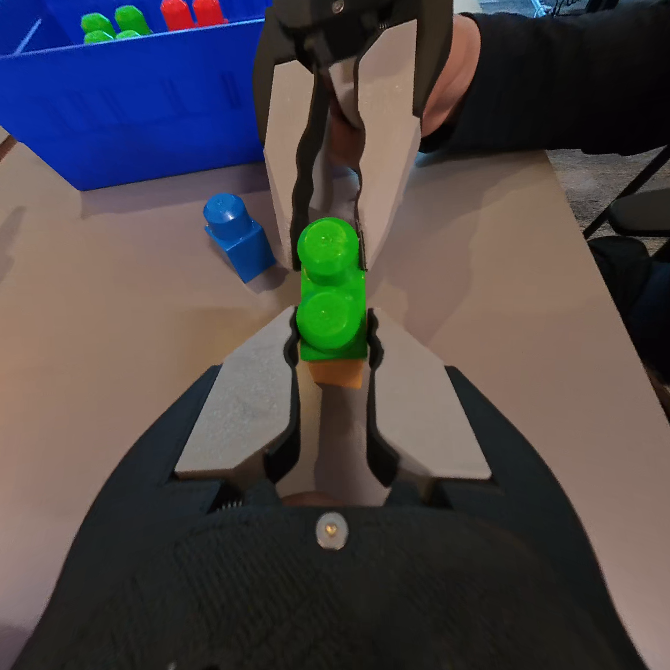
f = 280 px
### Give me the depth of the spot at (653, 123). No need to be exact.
10 in

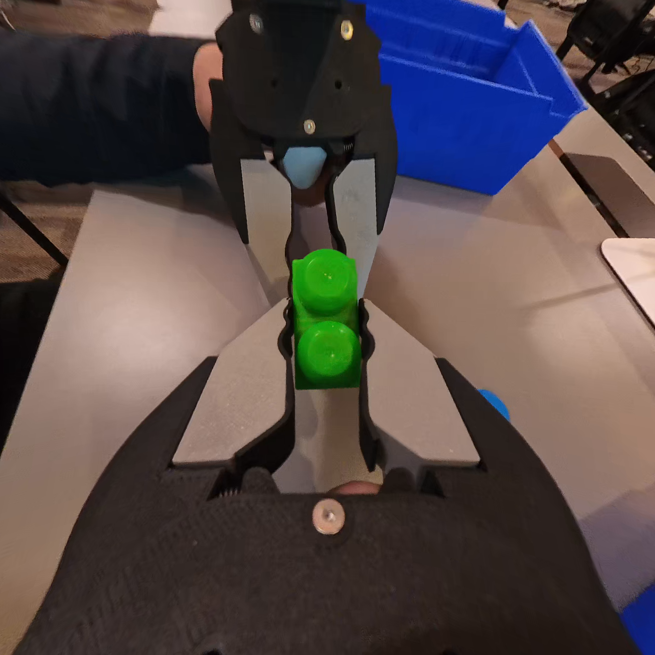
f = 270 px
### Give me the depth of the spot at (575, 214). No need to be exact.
14 in

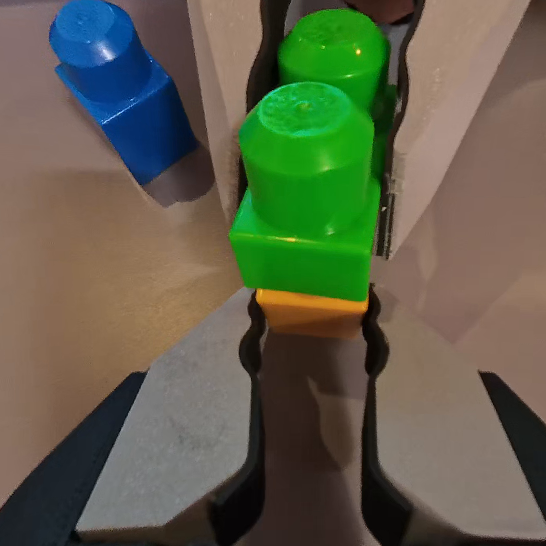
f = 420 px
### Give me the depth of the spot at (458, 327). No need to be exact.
6 in

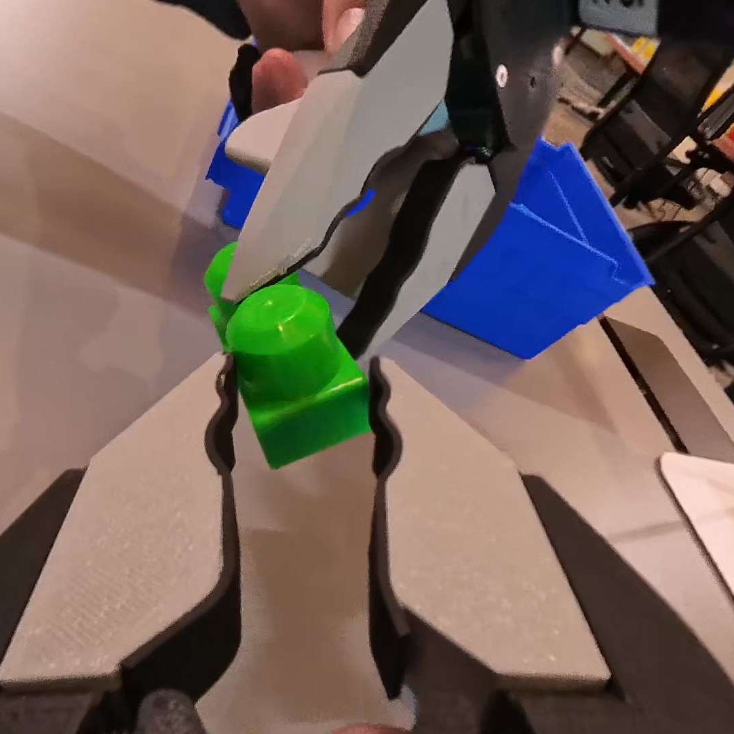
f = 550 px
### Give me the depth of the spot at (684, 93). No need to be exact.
106 in

